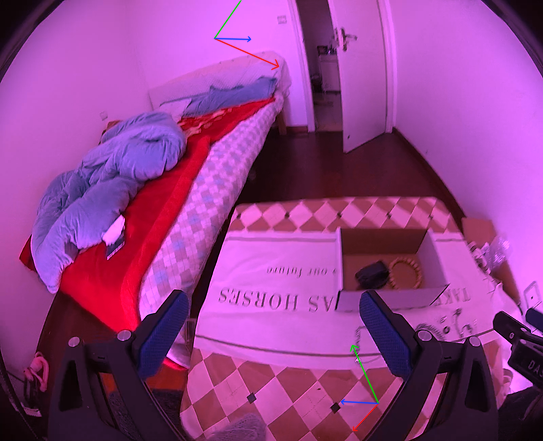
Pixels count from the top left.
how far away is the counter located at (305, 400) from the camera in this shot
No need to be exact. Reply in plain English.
21cm.
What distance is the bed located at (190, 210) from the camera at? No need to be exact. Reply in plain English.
Roughly 53cm from the viewpoint.
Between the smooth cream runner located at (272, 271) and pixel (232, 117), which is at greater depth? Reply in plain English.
Probably pixel (232, 117).
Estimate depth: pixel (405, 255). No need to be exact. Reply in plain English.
About 35cm.
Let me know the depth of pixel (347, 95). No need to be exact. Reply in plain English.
I'd say 124cm.
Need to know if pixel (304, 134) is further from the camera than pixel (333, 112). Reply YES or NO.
NO.
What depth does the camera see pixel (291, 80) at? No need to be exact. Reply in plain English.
Looks like 164cm.
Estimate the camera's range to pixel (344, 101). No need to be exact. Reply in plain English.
The camera is 127cm from pixel (344, 101).
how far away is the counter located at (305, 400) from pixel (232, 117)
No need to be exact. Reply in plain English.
About 135cm, straight-line.
